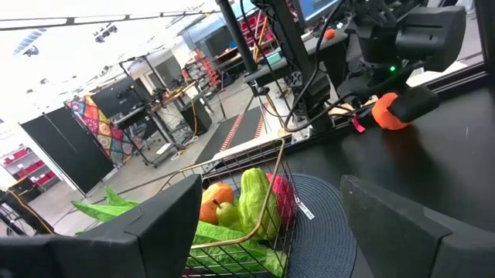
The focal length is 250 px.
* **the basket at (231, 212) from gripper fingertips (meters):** 0.29
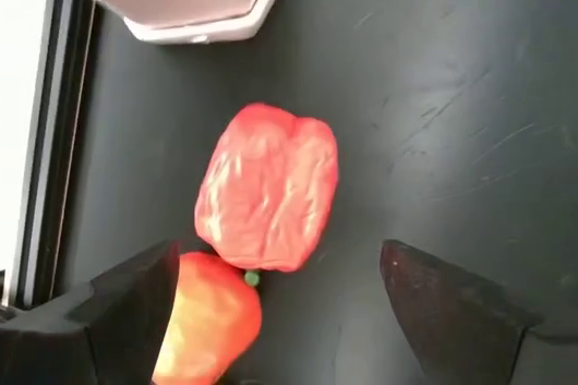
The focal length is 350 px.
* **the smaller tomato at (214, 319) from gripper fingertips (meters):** 0.08
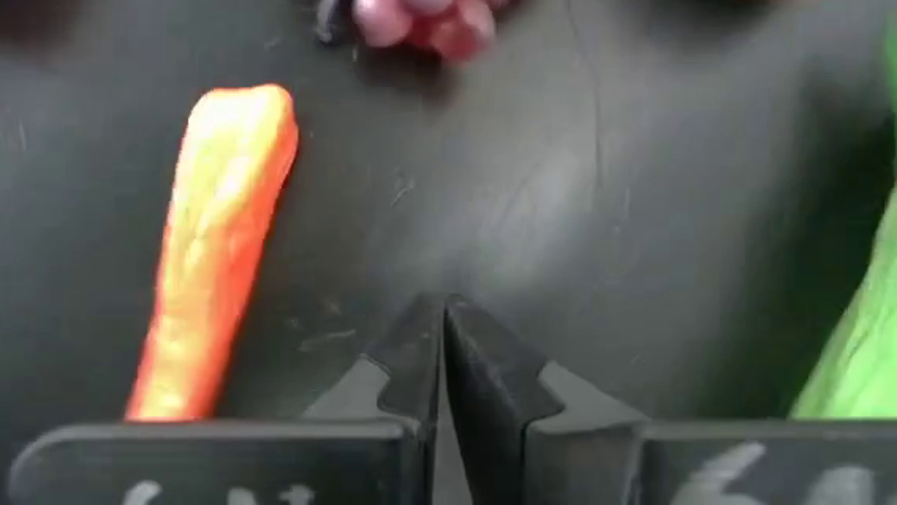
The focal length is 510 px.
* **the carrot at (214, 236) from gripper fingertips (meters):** 0.07
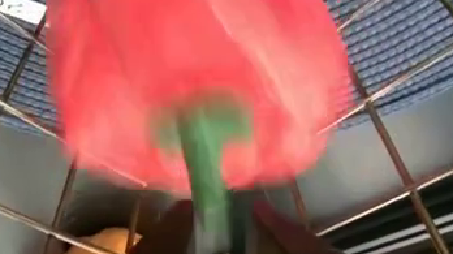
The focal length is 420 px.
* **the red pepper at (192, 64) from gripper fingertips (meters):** 0.04
